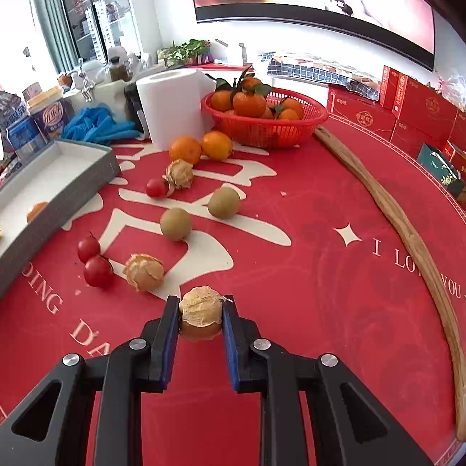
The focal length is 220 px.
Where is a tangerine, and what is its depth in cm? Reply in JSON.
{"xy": [185, 148], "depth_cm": 21.7}
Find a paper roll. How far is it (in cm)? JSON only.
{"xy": [171, 96], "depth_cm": 20.9}
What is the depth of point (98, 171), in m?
0.224
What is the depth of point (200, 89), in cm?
22.9
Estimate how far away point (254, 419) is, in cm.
9.7
